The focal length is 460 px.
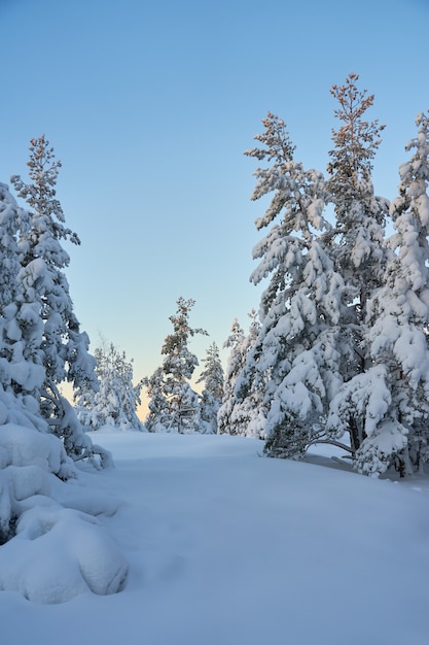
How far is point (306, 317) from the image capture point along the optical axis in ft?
41.3

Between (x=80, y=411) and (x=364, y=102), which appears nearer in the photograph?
(x=364, y=102)

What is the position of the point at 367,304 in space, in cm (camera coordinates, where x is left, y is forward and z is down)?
(-401, 1192, -47)

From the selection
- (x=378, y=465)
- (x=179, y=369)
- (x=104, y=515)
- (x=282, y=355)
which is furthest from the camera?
(x=179, y=369)

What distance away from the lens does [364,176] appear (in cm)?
1418

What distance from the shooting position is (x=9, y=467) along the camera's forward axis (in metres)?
4.98

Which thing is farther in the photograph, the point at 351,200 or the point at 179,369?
the point at 179,369

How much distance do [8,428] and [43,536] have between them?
2.06 metres

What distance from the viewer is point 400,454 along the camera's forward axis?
11141mm

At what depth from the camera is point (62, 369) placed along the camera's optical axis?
13.3 m

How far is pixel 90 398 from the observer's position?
38.3 m

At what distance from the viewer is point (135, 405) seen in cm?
3784

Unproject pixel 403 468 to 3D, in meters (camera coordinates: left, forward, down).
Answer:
(-4.71, 11.34, 3.62)

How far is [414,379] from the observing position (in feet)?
31.3

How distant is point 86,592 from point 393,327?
8.80 metres

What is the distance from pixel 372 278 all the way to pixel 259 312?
3564 mm

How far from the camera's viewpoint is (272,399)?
13305mm

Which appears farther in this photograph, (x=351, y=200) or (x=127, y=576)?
(x=351, y=200)

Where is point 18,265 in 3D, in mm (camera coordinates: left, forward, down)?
(4724, 10961, -1373)

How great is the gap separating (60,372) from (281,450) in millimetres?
6679

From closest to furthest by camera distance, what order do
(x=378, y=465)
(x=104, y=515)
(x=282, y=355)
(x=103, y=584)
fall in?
(x=103, y=584) → (x=104, y=515) → (x=378, y=465) → (x=282, y=355)

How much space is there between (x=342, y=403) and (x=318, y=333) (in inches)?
108

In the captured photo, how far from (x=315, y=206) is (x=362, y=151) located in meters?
3.11
